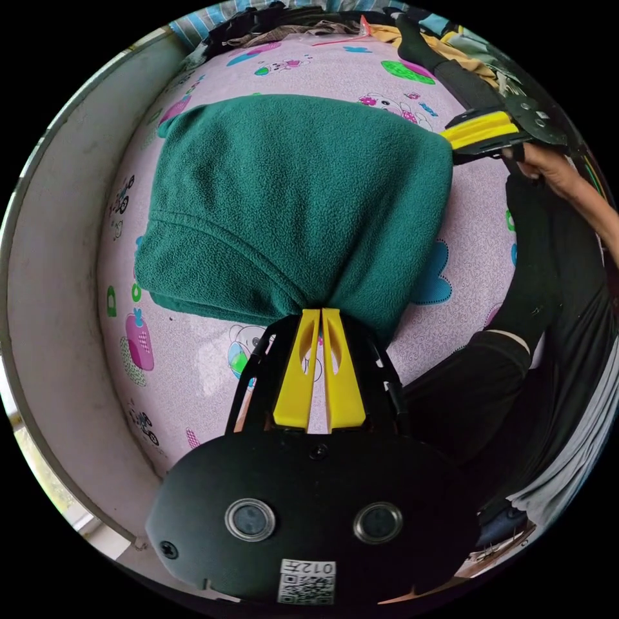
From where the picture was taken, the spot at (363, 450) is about 4.7 cm away.
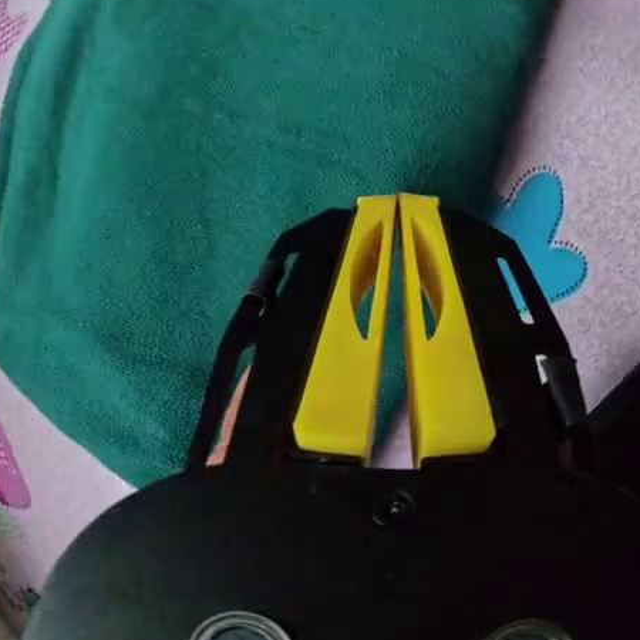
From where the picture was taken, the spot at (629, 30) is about 18.5 cm away.
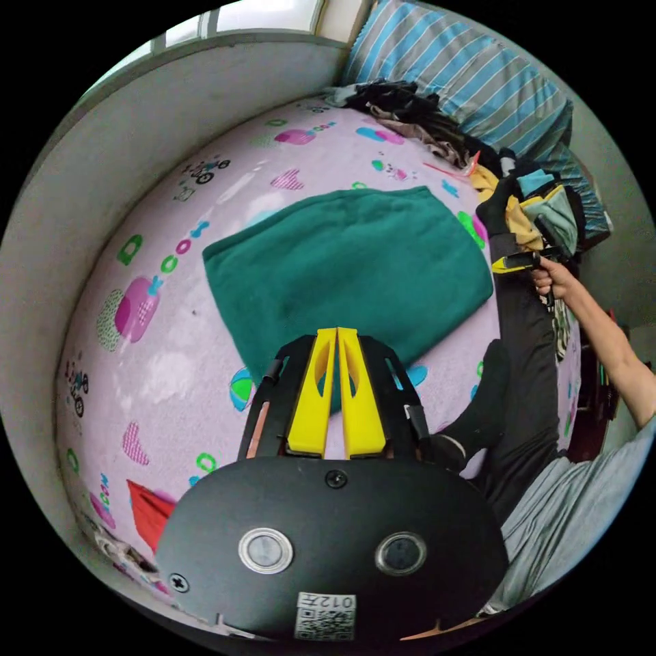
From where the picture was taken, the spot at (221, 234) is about 35.6 cm away.
